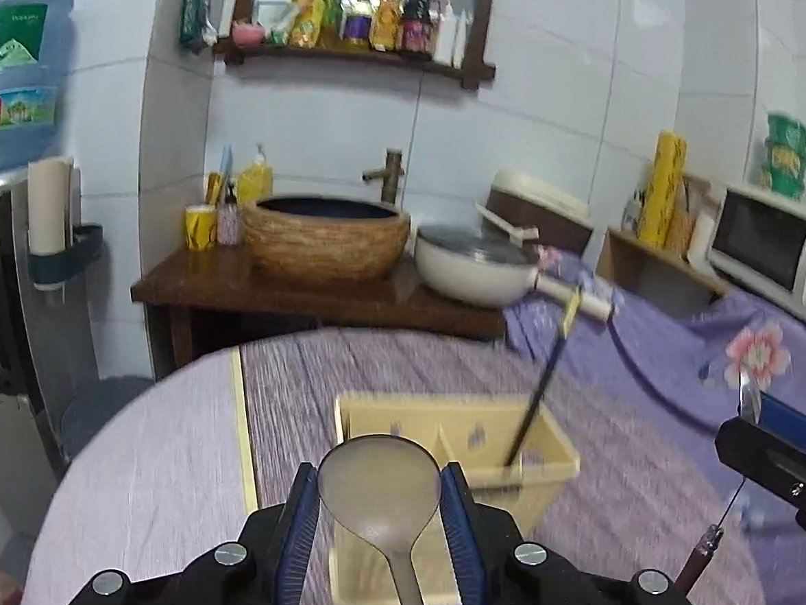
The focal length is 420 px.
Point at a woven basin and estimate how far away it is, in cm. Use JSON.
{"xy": [296, 236], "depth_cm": 77.3}
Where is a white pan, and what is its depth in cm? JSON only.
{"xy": [479, 270], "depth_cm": 80.2}
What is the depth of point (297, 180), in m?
1.10
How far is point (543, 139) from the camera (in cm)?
106.2
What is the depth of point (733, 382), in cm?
62.2
